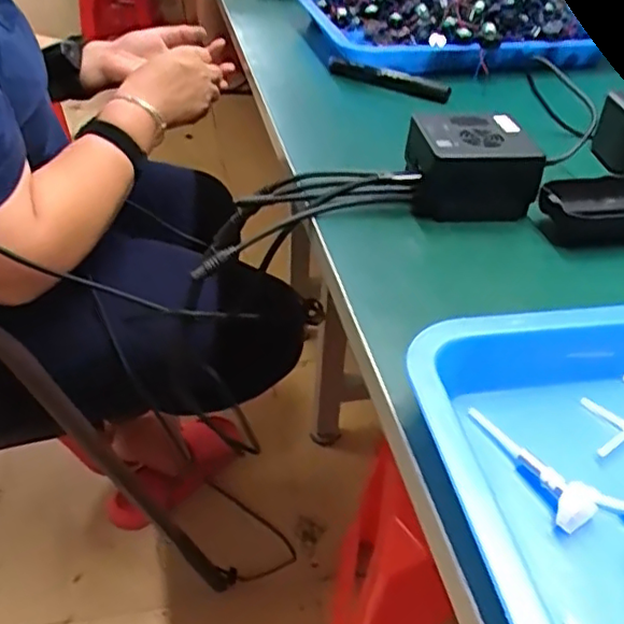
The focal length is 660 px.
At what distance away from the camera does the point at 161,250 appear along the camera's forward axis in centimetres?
85.8

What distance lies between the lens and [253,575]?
1.02 meters

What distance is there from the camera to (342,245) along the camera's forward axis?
16.81 inches

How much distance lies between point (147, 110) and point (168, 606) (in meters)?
0.74

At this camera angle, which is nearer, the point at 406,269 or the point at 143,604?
the point at 406,269

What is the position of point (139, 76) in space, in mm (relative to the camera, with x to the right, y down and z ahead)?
(-181, -246, 688)

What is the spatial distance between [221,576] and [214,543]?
0.05 meters

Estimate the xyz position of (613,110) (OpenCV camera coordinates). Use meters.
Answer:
(0.242, -0.162, 0.527)

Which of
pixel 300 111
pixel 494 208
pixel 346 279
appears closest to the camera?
pixel 346 279

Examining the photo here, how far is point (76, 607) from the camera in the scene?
1.00m

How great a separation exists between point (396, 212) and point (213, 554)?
0.75 metres

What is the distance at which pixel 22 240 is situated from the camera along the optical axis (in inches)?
22.38

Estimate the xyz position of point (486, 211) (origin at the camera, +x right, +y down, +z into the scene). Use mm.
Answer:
(122, -70, 458)

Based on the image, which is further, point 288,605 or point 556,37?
point 288,605

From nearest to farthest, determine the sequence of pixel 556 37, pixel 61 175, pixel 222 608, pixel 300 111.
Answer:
1. pixel 61 175
2. pixel 556 37
3. pixel 222 608
4. pixel 300 111

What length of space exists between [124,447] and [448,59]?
0.79 m

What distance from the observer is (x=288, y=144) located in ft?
3.90

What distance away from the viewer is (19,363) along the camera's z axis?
2.127 feet

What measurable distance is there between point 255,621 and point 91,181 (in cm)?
70.5

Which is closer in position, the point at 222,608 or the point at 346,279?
the point at 346,279

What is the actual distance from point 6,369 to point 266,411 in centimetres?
86.7

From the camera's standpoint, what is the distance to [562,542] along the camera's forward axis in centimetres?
25.8

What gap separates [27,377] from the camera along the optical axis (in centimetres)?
66.8
